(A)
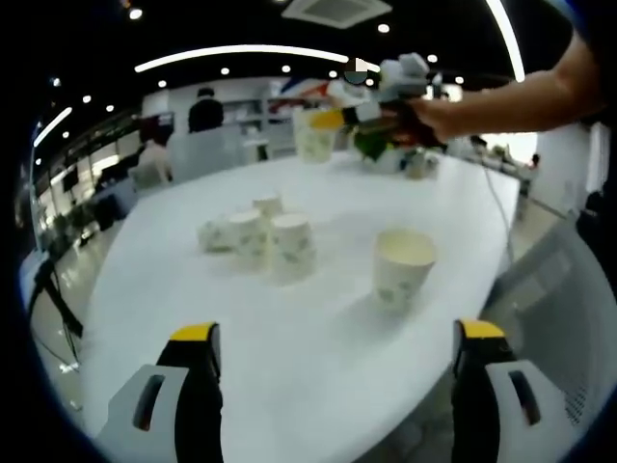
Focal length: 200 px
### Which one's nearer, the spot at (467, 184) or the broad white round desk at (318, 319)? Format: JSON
{"value": "broad white round desk at (318, 319)"}

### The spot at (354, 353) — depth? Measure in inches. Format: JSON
{"value_in": 7.4}

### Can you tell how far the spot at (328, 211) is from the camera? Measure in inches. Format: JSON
{"value_in": 19.2}

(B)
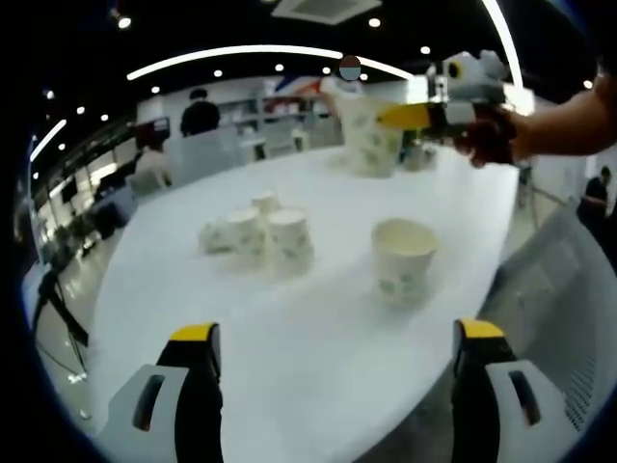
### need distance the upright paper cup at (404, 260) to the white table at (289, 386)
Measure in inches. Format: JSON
{"value_in": 6.4}

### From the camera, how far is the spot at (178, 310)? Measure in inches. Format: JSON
{"value_in": 8.8}

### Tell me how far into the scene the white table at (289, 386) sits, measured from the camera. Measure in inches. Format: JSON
{"value_in": 6.1}

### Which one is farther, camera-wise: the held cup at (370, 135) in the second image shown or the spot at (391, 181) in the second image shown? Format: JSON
{"value": "spot at (391, 181) in the second image shown"}

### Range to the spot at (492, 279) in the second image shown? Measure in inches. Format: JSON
{"value_in": 9.6}

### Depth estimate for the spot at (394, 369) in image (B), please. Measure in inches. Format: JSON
{"value_in": 6.5}

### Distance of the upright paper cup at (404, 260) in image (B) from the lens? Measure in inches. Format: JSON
{"value_in": 7.1}

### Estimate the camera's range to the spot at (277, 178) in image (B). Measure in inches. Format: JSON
{"value_in": 29.3}

